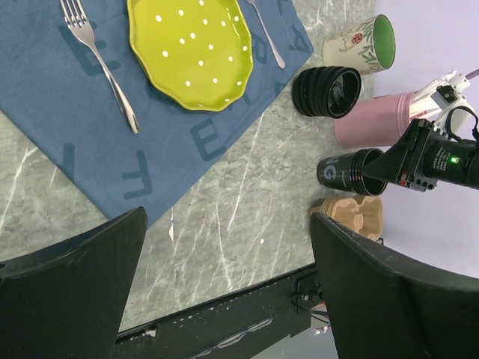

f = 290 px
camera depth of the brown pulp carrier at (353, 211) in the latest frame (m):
0.604
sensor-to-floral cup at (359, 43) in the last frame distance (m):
0.558
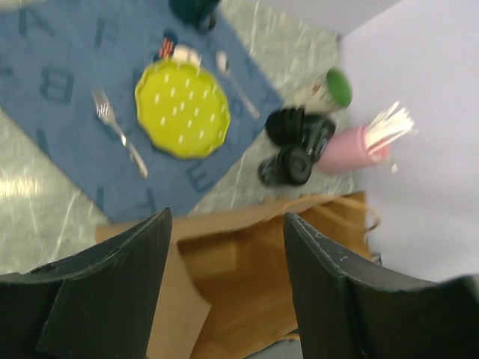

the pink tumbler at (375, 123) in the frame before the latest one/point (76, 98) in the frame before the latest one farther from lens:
pink tumbler at (375, 123) in the frame before the latest one
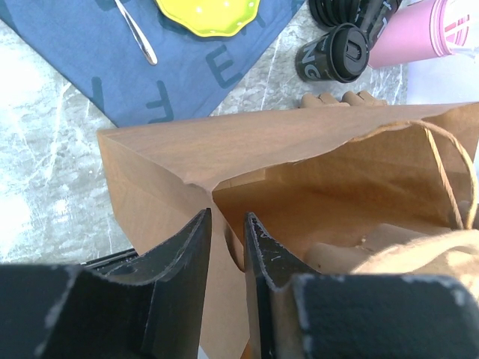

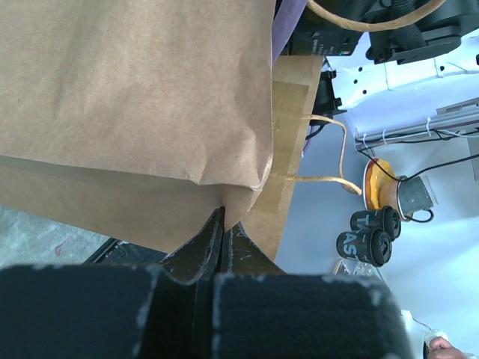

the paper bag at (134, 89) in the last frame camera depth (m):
0.135
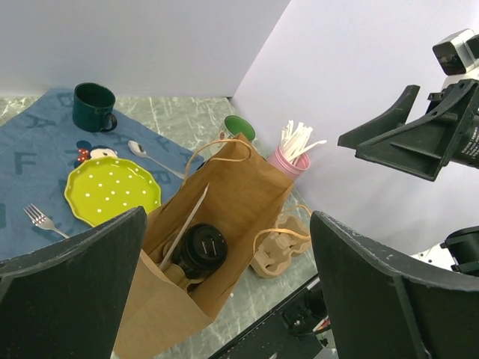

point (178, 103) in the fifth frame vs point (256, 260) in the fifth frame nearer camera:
point (256, 260) in the fifth frame
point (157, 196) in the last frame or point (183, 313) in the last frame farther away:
point (157, 196) in the last frame
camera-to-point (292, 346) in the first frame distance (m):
0.579
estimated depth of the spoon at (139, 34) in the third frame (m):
0.371
